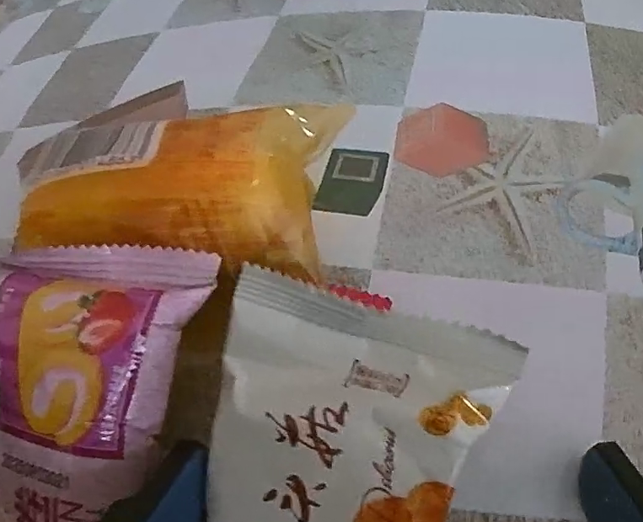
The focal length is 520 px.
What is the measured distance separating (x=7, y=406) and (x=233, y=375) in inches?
2.22

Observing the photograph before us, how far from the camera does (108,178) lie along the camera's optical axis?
12.6 cm

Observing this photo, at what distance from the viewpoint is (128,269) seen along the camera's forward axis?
0.115m

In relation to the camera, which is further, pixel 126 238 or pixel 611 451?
pixel 126 238

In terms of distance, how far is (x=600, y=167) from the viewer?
0.143 metres

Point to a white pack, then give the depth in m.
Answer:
(349,466), 0.086 m

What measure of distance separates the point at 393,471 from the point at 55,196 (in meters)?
0.111

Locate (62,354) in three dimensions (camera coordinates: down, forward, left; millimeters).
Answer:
(19, 103, 58)

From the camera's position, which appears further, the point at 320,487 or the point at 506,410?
the point at 506,410

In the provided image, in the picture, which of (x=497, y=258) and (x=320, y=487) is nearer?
(x=320, y=487)

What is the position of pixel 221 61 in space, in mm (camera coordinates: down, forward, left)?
(-86, 210, 45)

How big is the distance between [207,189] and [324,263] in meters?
0.043

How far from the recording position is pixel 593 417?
0.110 metres

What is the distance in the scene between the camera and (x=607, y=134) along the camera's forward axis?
0.148 metres

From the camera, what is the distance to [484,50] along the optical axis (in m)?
0.178

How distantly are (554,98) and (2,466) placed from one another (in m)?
0.196

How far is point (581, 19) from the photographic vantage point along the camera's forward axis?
0.178 metres

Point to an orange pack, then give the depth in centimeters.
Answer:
(182,205), 12.1 centimeters

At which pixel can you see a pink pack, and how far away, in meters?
(79, 391), 0.102 meters

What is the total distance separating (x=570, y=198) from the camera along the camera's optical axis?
0.140 metres
